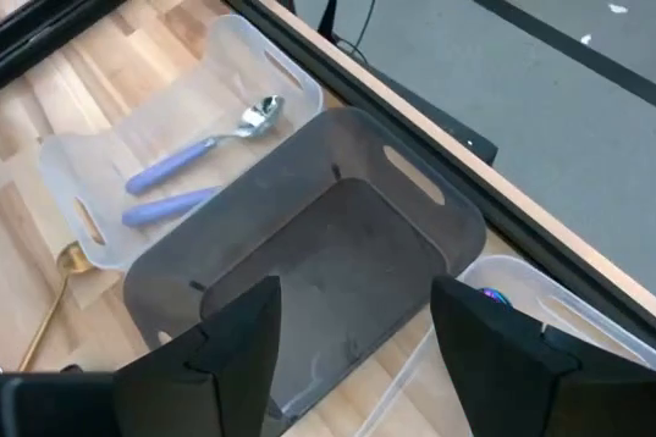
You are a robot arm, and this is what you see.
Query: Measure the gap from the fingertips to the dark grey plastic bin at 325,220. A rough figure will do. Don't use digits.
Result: Two hundred nineteen millimetres.
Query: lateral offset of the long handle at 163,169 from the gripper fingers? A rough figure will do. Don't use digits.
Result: One hundred fifty-nine millimetres to the left.
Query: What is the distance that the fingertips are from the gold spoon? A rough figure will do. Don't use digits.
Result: Three hundred thirty-four millimetres.
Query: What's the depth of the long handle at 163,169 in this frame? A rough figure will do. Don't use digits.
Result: Three hundred sixty-three millimetres.
